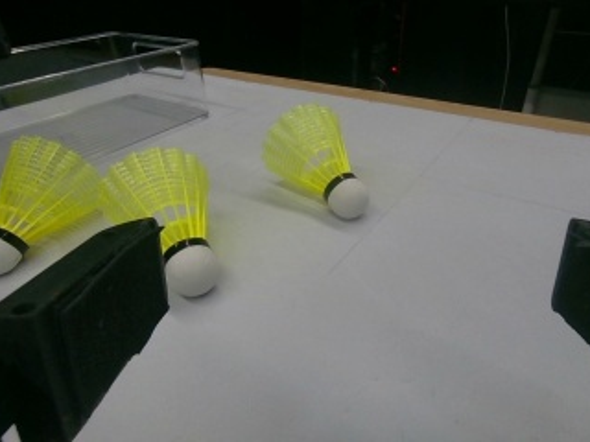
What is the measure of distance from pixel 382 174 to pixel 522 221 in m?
0.11

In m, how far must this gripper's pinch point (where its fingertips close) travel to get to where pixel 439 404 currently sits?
0.09

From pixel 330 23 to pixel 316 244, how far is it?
1.49 meters

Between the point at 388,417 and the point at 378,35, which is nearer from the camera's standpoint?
the point at 388,417

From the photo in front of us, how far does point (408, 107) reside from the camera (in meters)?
0.44

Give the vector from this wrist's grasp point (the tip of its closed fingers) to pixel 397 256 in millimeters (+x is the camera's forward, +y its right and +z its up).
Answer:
(118, 42, -14)

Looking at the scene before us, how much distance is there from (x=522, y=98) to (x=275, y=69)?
3.058ft

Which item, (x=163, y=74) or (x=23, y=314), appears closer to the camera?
(x=23, y=314)

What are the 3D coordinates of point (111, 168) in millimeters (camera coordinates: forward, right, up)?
(230, -101, 29)

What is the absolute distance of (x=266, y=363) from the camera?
176mm

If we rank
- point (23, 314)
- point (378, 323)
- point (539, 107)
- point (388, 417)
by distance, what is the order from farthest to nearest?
point (539, 107), point (378, 323), point (388, 417), point (23, 314)

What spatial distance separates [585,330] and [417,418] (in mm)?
90

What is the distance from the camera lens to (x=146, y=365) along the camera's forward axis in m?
0.18

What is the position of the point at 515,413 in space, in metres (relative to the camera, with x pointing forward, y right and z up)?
(0.147, 0.085, -0.074)

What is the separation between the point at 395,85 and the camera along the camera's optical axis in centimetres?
173.1

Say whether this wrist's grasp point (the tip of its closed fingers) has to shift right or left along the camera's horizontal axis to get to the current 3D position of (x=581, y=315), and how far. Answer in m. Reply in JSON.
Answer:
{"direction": "right", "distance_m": 0.042}

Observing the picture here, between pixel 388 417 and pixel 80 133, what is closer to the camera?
pixel 388 417

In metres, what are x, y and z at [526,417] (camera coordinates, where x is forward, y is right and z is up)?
(0.146, 0.088, -0.075)

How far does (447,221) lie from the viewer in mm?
255

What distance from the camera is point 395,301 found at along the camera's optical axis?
7.88 inches

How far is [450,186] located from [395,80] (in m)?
1.58

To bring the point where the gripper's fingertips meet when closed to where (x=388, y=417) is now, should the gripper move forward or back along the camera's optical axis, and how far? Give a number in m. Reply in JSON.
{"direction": "forward", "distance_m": 0.040}

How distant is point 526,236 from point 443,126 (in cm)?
18.5

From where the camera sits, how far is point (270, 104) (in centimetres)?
47.4

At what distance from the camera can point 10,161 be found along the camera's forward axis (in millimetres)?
255

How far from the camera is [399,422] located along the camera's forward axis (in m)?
0.15

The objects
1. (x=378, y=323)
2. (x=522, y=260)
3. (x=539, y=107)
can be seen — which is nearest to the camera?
(x=378, y=323)
